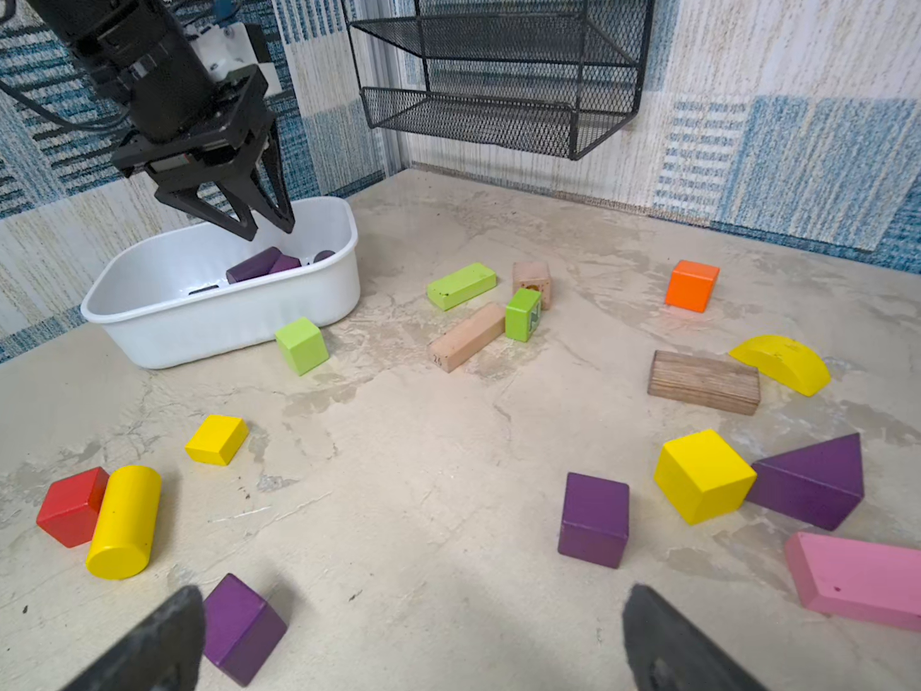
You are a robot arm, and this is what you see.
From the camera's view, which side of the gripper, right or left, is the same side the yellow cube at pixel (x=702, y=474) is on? right
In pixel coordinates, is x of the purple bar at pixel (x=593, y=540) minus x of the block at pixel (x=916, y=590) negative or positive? negative
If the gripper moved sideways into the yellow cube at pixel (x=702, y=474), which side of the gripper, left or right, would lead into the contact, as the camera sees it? right
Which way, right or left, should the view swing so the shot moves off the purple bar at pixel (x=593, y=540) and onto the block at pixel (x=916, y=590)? right
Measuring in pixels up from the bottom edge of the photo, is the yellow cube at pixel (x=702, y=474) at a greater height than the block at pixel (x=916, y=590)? yes
